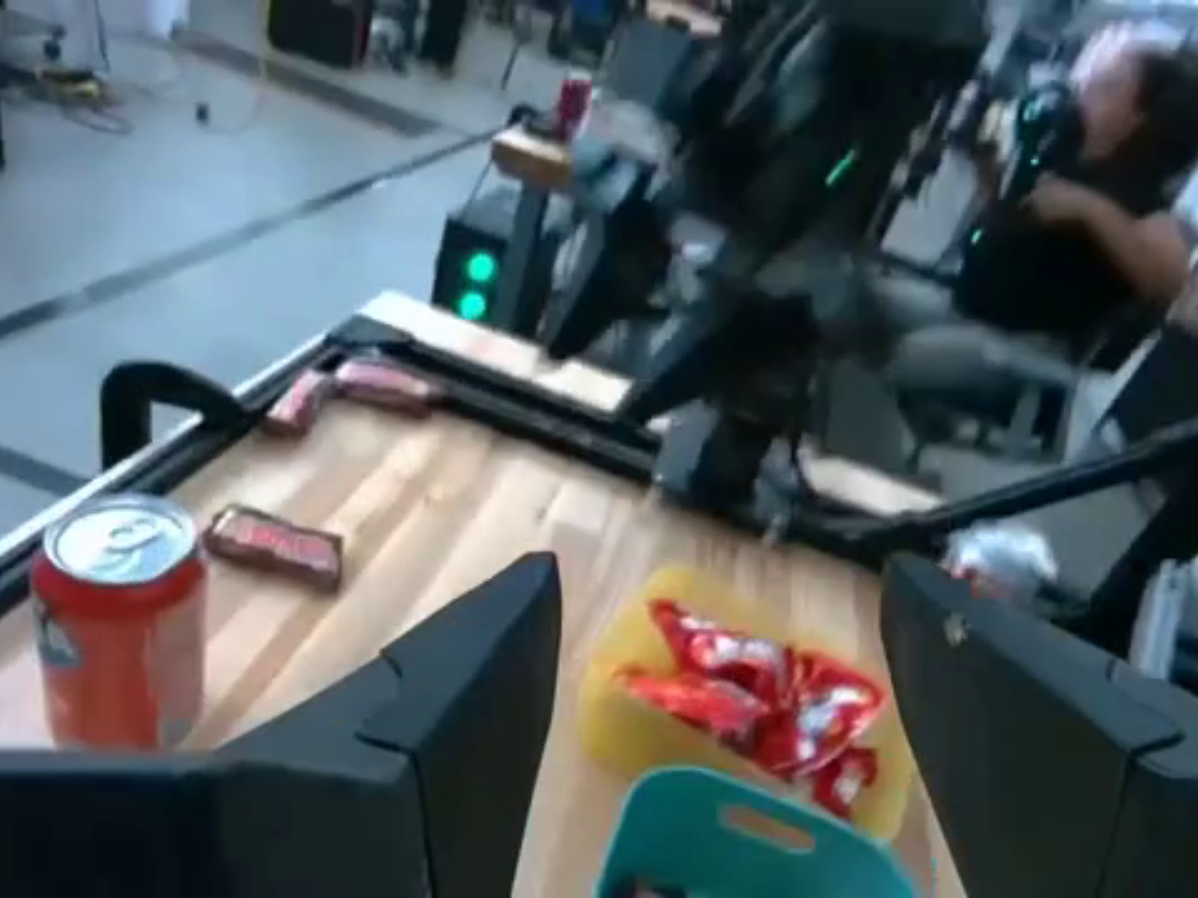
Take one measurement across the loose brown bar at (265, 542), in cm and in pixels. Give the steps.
Real size ≈ 8.7 cm
Endpoints: (208, 524), (341, 566)
Size in pixels = √((341 - 208)² + (566 - 524)²) = 139 px
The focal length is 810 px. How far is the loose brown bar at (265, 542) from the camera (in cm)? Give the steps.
Depth = focal length · real size / size in pixels = 810 · 8.7 / 139 = 50.7 cm
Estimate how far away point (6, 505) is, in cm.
157.6
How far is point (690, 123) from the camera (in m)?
0.288
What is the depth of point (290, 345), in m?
2.406
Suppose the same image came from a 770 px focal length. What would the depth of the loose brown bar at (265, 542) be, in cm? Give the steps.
Depth = focal length · real size / size in pixels = 770 · 8.7 / 139 = 48.2 cm
